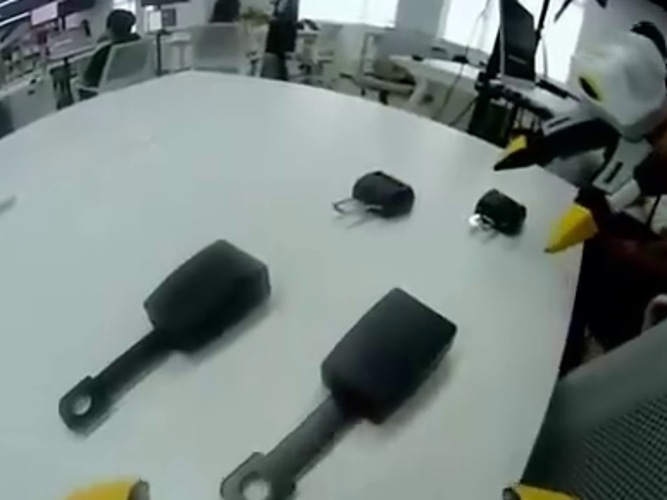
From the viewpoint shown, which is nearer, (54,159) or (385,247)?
(385,247)

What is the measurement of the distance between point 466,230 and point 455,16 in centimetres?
361.6

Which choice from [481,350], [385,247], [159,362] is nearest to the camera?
[159,362]

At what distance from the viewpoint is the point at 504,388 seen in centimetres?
20.1

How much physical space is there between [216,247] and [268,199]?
0.117m

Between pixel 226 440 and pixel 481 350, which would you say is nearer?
pixel 226 440

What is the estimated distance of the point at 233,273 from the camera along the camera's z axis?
216mm

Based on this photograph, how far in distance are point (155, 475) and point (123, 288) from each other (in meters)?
0.138

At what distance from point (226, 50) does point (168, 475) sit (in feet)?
7.308

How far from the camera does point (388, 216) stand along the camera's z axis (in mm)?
338

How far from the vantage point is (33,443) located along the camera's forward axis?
12.3cm

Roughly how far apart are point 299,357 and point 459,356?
103mm

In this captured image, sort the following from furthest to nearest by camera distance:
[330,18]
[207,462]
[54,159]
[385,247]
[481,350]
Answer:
[330,18]
[54,159]
[385,247]
[481,350]
[207,462]

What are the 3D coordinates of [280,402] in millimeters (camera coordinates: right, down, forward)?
(-28, 79, 177)

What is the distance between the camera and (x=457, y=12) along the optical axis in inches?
113.19

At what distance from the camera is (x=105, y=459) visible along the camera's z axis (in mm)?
131

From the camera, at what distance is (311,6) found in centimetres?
330.4

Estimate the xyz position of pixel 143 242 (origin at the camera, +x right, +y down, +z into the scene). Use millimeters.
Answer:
(-152, -11, 267)

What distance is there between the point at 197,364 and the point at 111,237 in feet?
0.520

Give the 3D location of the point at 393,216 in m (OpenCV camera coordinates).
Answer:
(0.057, -0.032, 0.341)

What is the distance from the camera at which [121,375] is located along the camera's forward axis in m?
0.169

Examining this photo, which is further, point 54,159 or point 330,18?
point 330,18

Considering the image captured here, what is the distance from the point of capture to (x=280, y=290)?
9.53 inches
